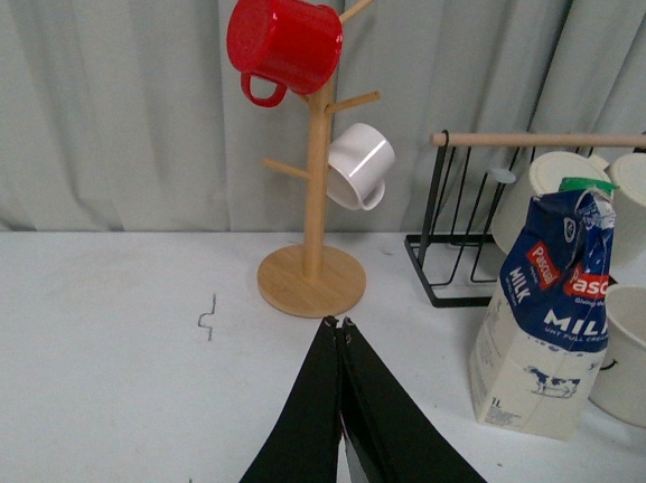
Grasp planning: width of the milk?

8.7 cm

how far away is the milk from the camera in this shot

29.4 cm

